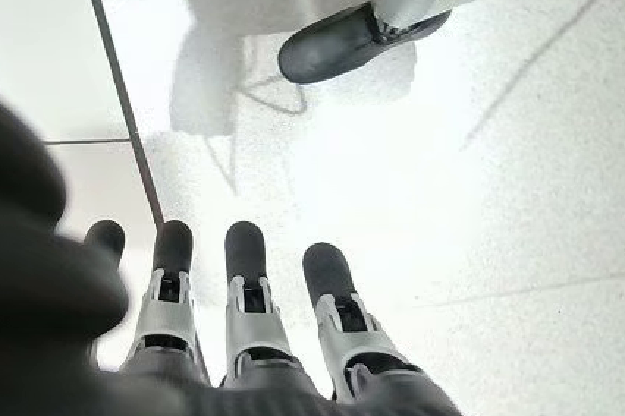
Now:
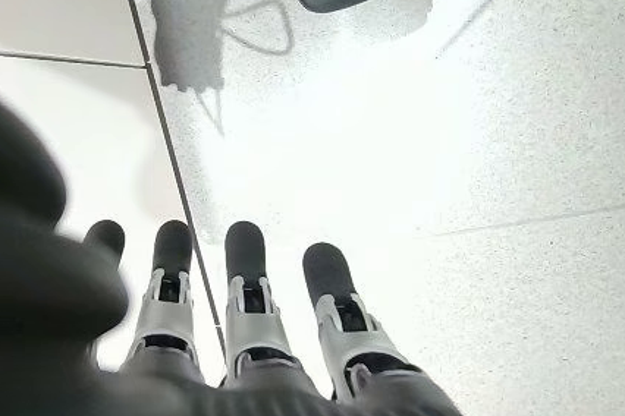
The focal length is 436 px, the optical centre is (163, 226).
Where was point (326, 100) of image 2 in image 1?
[313, 167]
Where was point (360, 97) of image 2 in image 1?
[347, 164]
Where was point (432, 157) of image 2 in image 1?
[425, 223]
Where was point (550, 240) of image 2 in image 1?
[558, 310]
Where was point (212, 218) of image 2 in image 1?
[202, 286]
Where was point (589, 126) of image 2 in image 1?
[585, 191]
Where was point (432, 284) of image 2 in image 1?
[437, 357]
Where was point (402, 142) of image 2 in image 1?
[393, 209]
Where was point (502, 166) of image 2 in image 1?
[499, 232]
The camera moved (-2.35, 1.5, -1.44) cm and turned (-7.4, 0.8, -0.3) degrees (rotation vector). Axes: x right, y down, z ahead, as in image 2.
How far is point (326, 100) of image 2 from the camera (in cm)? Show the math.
Same point in image 1: (313, 167)
Lens distortion: small
With the camera's turn undone = (313, 167) rotated by (7.4, -0.8, 0.3) degrees = (311, 110)
Parallax in x = 311 - 326 = -15 px
Pixels from centre = 311 - 163 = 148 px
Depth = (focal length * move right - pixels from centre * move ahead) / parallax = (436 * (-2.35) - 148 * (-1.44)) / (-15) = (-1024.6 - (-213.12)) / (-15) = -811.48 / (-15) = 54.1 cm
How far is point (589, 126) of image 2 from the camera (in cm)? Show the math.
Same point in image 1: (585, 191)
Lens distortion: small
With the camera's turn undone = (585, 191) rotated by (7.4, -0.8, 0.3) degrees = (581, 137)
Parallax in y = 137 - 126 = 11 px
Pixels from centre = 137 - 226 = -89 px
Depth = (focal length * move down - pixels from centre * move ahead) / parallax = (436 * 1.5 - (-89) * (-1.44)) / 11 = (654 - 128.16) / 11 = 525.84 / 11 = 47.8 cm
